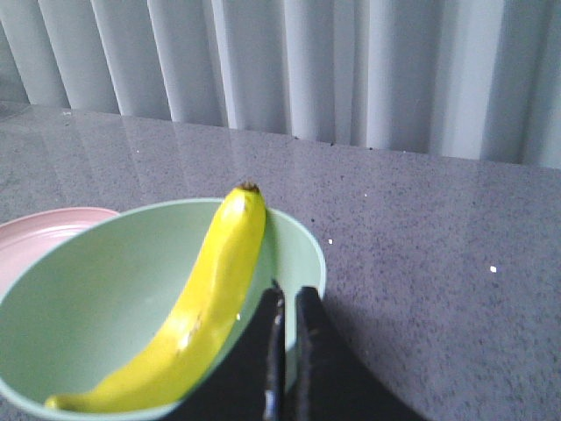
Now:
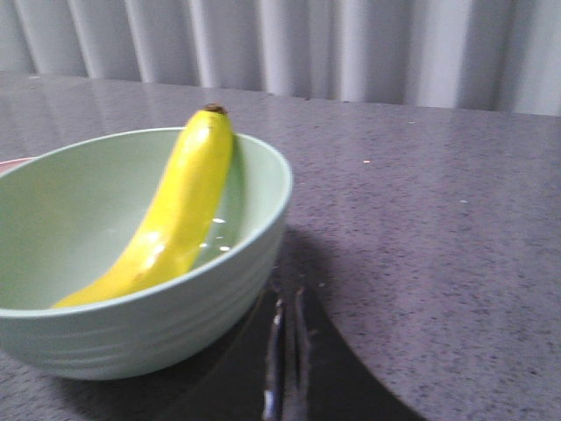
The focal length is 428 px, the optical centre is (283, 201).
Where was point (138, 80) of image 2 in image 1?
[167, 119]
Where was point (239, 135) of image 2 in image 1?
[272, 211]
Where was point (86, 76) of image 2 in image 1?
[117, 113]
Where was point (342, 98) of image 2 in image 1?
[366, 144]
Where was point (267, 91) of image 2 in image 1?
[292, 134]
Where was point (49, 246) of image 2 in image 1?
[91, 315]
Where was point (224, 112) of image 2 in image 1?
[258, 191]
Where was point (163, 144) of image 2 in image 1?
[200, 213]
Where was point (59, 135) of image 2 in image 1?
[92, 178]
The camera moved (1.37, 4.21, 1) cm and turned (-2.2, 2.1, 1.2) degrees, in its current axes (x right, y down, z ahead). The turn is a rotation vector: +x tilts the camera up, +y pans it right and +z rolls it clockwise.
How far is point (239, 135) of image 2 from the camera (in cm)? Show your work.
Match in image 1: (272, 211)
Lens distortion: small
With the camera's turn undone = (272, 211) rotated by (2.2, -2.1, -1.2) degrees = (256, 195)
Disparity in y = 195 − 135 = 60 px
Pixels from centre = 195 − 201 = -6 px
Depth = (focal length × move down − pixels from centre × move ahead) / disparity = (428 × 4.21 − (-6) × 1) / 60 = (1801.88 − (-6)) / 60 = 1807.88 / 60 = 30.1 cm
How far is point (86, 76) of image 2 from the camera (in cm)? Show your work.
Match in image 1: (117, 113)
Lens distortion: small
With the camera's turn undone = (117, 113) rotated by (2.2, -2.1, -1.2) degrees = (95, 98)
Disparity in y = 98 − 76 = 22 px
Pixels from centre = 98 − 201 = -103 px
Depth = (focal length × move down − pixels from centre × move ahead) / disparity = (428 × 4.21 − (-103) × 1) / 22 = (1801.88 − (-103)) / 22 = 1904.88 / 22 = 86.6 cm
